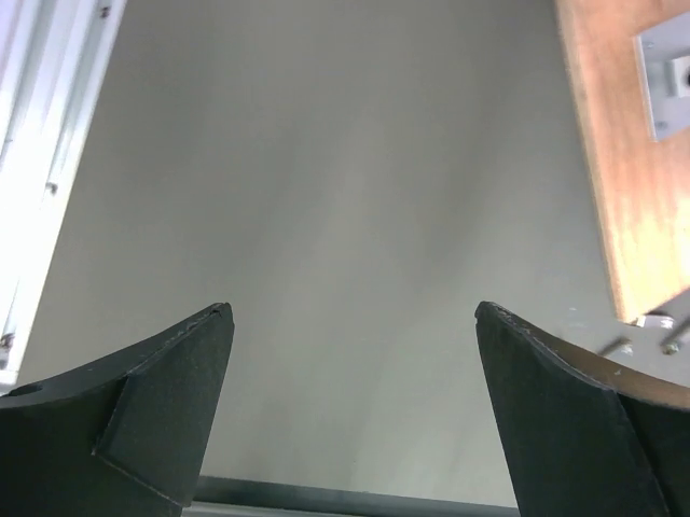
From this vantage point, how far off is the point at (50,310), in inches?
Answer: 11.1 in.
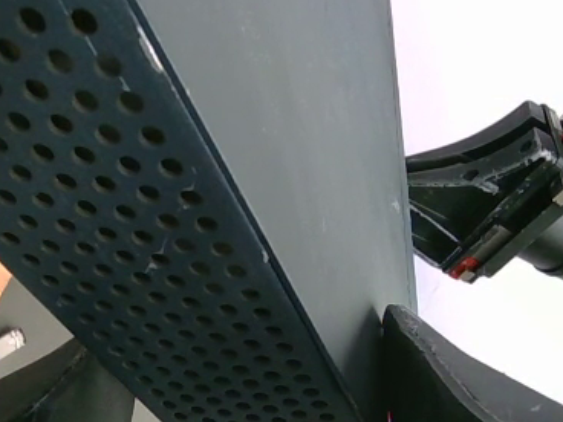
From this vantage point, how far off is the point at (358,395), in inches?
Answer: 4.5 in.
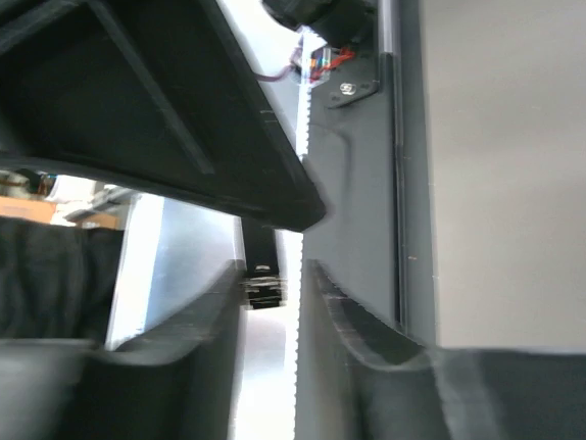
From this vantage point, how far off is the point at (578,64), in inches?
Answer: 12.1 in.
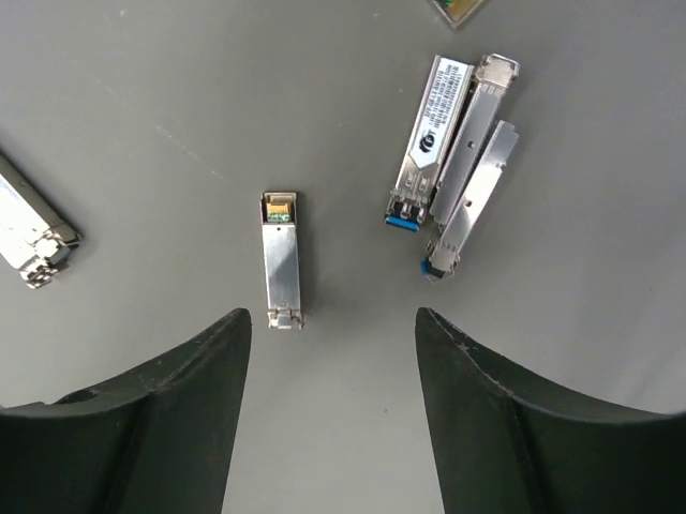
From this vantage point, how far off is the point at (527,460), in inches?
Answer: 2.4 in.
